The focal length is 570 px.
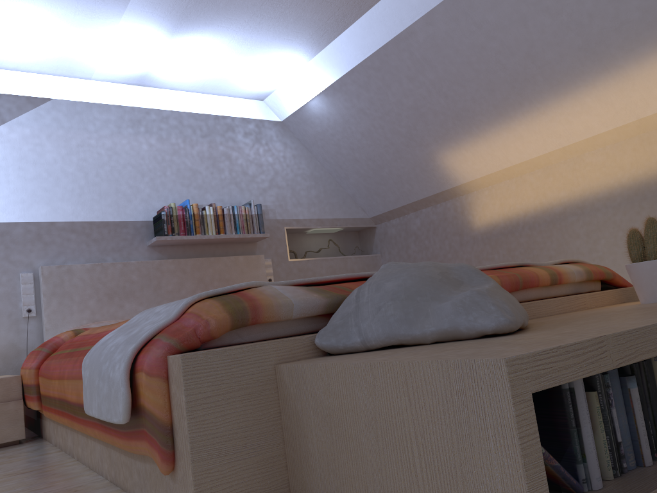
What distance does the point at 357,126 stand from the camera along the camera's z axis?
4641 mm

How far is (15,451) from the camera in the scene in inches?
100

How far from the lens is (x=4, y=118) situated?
3.85m

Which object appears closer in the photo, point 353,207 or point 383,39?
point 383,39

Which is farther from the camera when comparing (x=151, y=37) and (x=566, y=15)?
(x=151, y=37)

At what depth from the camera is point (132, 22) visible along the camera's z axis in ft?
11.6

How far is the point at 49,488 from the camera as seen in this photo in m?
1.72

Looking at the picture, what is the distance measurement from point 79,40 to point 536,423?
380 cm

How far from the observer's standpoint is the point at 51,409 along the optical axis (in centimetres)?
239

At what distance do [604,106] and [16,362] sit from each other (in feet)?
13.0

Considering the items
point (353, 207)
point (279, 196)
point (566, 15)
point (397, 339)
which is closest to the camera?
point (397, 339)

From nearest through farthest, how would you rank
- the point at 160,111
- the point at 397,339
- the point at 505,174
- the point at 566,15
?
1. the point at 397,339
2. the point at 566,15
3. the point at 505,174
4. the point at 160,111

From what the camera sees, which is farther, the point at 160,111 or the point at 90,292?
the point at 160,111

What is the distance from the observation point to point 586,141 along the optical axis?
3.65 metres

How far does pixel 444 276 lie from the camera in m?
1.46

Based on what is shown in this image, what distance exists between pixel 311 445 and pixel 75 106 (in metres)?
3.75

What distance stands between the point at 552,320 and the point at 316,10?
2.85 meters

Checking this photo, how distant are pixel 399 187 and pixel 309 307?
3589mm

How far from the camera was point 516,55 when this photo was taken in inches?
136

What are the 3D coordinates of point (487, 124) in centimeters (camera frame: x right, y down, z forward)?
(111, -84, 395)

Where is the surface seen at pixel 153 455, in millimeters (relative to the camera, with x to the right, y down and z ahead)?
(-380, 454, 1237)

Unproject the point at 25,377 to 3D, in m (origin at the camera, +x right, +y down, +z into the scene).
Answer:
(-1.45, 0.63, 2.73)

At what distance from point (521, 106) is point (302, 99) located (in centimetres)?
184
